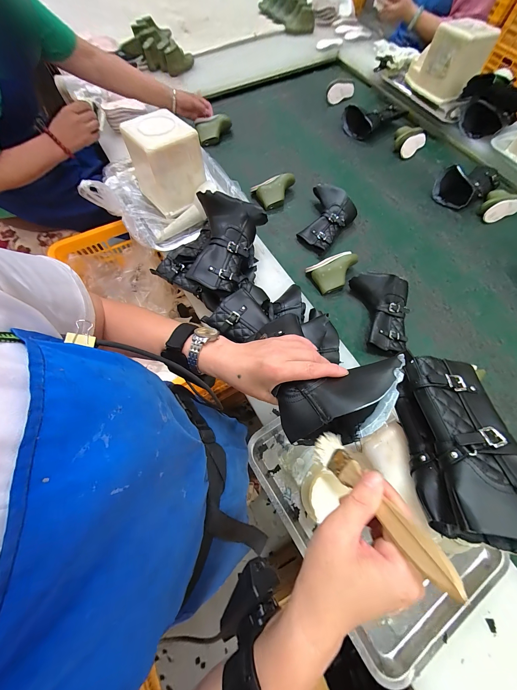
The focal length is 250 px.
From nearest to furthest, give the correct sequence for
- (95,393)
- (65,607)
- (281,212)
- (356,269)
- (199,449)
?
(65,607), (95,393), (199,449), (356,269), (281,212)

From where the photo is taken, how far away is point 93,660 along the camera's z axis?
129mm

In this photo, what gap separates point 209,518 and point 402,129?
125.6 cm

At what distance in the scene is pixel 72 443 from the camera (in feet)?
0.479

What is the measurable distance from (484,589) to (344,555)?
0.439 metres

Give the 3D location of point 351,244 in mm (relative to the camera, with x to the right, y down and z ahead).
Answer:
(266, -290, 728)

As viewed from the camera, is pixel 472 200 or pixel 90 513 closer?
pixel 90 513

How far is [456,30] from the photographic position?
801 millimetres

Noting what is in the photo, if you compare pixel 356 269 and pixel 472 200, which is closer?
pixel 356 269

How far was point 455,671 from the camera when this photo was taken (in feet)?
1.207

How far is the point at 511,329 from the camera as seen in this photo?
0.645 m

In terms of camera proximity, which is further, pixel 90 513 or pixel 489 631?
pixel 489 631

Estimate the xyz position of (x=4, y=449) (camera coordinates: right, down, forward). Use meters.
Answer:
(-0.122, 0.050, 0.122)

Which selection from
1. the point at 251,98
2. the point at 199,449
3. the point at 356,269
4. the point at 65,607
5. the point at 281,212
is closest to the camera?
the point at 65,607

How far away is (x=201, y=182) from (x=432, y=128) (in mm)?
896

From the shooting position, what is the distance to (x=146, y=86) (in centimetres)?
81.1

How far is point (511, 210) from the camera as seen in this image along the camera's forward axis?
769 mm

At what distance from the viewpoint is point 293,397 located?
0.278 metres

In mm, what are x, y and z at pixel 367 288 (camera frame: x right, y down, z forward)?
(271, -139, 628)

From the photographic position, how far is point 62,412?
0.478 ft

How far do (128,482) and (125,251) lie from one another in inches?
34.72

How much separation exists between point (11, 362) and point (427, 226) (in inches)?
38.68

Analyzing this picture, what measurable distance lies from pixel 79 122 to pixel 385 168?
3.019 ft
